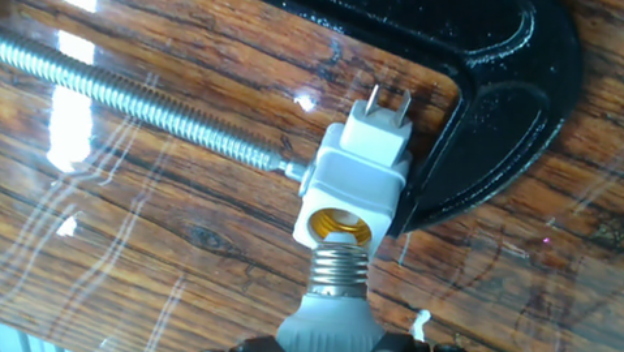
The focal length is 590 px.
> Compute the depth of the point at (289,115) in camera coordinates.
28 cm
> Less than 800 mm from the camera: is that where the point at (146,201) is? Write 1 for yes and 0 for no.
1
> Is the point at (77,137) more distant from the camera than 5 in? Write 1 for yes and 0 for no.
1
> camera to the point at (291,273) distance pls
38 cm
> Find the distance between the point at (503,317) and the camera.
35 cm
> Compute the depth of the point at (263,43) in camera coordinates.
26 cm
